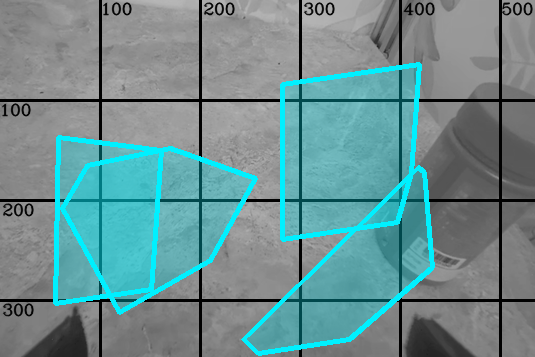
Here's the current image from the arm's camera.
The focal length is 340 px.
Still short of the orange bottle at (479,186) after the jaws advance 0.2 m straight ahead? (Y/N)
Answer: N
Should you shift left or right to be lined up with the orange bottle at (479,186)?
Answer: right
